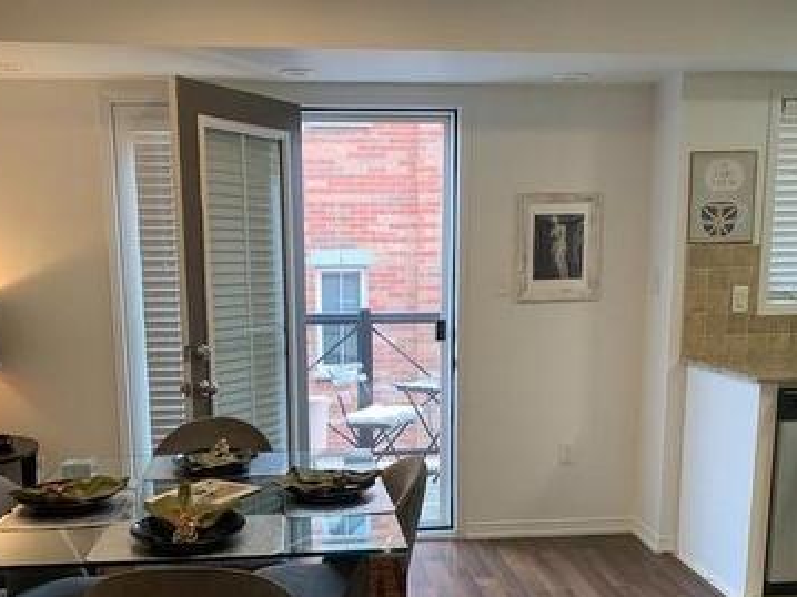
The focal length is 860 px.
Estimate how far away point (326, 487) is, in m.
2.482
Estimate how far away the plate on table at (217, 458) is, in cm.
279.5
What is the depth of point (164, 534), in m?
2.113
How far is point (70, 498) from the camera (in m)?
2.369
